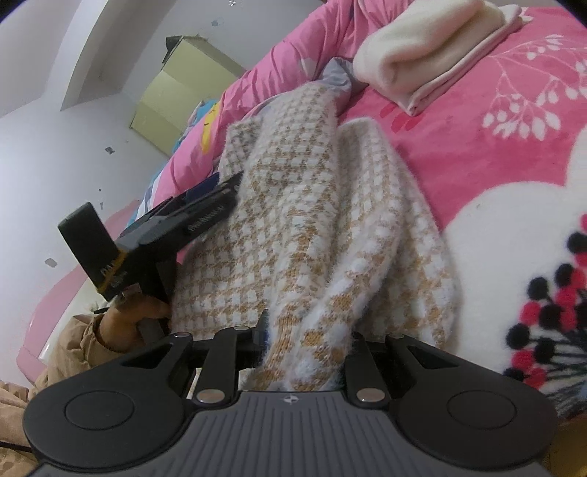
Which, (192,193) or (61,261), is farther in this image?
(61,261)

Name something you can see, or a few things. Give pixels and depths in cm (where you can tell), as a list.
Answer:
- checked sweater (294, 206)
- pink bed sheet (477, 154): 15.2 cm
- tan sleeve (79, 339)

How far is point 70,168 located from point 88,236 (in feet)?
7.370

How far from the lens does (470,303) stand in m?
0.105

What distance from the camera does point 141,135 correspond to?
226.4 cm

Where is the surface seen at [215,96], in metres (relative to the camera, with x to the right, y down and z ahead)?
(-0.652, -1.337, 2.022)

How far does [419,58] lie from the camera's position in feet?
0.799

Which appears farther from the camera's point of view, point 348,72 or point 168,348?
point 348,72

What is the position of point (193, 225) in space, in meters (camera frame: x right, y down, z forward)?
(-0.072, -0.020, 0.194)

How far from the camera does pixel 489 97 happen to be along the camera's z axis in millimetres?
168

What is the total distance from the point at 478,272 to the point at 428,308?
0.037m

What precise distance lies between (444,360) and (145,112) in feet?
9.169

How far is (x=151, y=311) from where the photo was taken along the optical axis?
21.5 centimetres

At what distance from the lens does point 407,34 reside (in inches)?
9.22

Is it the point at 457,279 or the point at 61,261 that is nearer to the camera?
the point at 457,279

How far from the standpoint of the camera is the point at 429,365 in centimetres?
7.2

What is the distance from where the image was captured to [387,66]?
25.7 cm

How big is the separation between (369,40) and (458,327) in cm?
38.8
